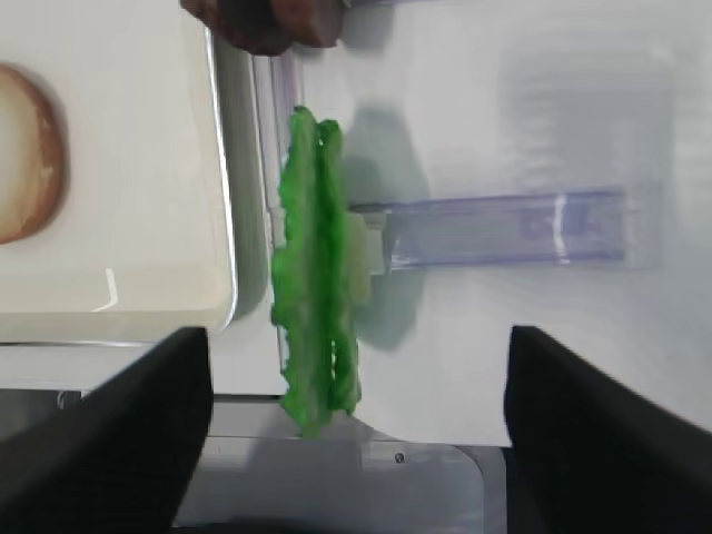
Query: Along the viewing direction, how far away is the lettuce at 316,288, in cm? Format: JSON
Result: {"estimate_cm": 17.0}
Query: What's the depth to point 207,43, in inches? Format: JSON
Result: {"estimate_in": 10.2}
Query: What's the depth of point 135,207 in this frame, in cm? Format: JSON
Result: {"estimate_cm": 29.2}
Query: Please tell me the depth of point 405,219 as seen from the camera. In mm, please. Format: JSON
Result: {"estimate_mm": 272}
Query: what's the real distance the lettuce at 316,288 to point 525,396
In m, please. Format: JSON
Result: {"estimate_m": 0.079}
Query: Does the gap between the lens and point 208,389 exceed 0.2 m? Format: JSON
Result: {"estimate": false}
